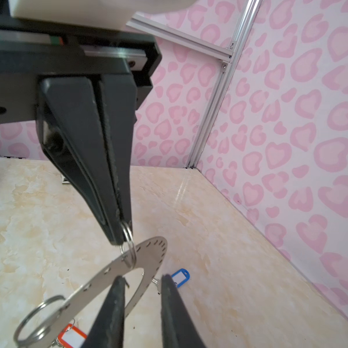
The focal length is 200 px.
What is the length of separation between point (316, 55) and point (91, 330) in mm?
683

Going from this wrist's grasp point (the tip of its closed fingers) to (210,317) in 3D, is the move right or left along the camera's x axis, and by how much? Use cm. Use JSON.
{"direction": "right", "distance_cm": 7.3}

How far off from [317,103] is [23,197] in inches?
28.31

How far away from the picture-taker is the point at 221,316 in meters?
0.340

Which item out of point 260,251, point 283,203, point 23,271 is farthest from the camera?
point 283,203

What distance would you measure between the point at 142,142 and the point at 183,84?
242 millimetres

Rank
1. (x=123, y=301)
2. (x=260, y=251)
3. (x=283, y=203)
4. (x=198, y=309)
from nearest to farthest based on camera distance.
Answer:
(x=123, y=301) < (x=198, y=309) < (x=260, y=251) < (x=283, y=203)

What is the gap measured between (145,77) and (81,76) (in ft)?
0.172

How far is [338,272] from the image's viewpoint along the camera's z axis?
1.577ft

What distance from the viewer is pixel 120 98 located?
94mm

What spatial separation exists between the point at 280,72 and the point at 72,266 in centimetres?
69.2

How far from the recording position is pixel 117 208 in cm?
9.6

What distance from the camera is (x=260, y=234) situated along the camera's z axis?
1.917 ft

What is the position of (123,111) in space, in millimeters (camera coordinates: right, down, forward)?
(-26, -29, 95)

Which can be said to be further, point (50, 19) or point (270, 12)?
point (270, 12)

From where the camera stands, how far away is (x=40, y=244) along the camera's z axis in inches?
12.46

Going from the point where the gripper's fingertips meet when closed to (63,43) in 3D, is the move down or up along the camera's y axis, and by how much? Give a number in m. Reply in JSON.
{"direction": "up", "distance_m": 0.108}

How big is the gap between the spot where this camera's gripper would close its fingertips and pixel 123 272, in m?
0.020

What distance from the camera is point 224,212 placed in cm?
61.3

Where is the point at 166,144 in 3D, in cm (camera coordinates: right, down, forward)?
(-3.6, -11.3, 80.1)

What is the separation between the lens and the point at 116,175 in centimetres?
9.4

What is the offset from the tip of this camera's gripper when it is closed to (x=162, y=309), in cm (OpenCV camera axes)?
(1.1, 0.2, -1.1)

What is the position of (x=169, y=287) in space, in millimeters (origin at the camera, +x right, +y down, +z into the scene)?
(-2, 45, 82)

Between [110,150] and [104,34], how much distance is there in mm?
56

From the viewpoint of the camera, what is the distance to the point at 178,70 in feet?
2.234

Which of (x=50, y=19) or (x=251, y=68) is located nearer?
(x=50, y=19)

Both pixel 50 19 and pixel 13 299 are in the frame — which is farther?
pixel 13 299
